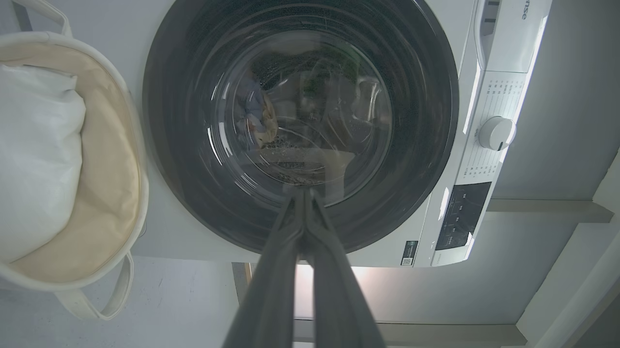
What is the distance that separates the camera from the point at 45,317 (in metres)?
0.435

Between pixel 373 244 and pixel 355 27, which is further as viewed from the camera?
pixel 373 244

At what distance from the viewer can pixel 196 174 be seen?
0.428m

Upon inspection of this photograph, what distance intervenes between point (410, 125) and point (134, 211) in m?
0.483

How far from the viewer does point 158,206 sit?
0.505 meters

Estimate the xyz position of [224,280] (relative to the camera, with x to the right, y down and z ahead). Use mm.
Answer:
(-468, 645, 1348)

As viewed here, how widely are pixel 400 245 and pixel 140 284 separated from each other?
0.750 m

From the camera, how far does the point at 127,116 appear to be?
0.393 m

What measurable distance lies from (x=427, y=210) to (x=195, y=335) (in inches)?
44.80

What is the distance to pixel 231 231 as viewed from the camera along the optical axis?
45.1cm

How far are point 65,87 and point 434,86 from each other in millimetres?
568

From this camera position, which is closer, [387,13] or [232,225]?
[387,13]

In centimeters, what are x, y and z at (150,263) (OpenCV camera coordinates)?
(-49.8, 30.6, 74.6)

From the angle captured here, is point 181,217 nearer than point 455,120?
No

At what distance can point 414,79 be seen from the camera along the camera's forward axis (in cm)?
35.8

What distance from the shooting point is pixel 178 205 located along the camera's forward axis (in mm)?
499

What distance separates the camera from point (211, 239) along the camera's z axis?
1.758 ft

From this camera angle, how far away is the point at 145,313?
72.9 cm

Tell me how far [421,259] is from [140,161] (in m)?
0.598

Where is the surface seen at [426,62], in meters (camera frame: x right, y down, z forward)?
(0.173, -0.152, 0.340)
